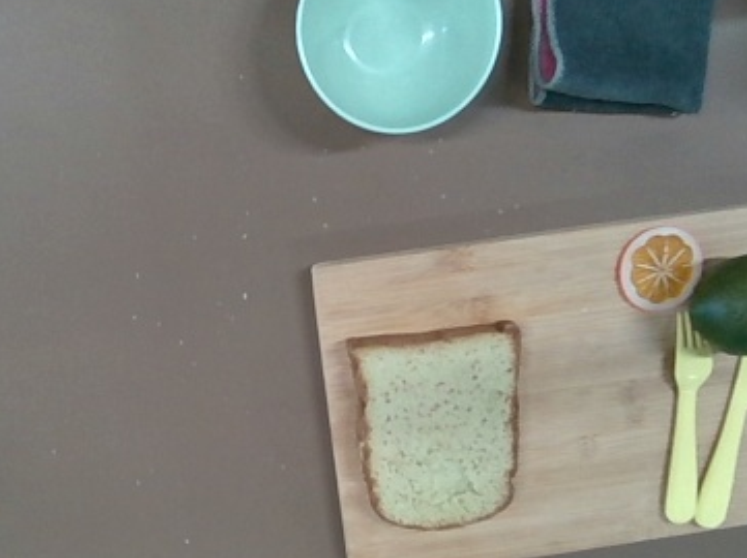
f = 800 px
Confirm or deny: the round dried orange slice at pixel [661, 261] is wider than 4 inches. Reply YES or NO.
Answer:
NO
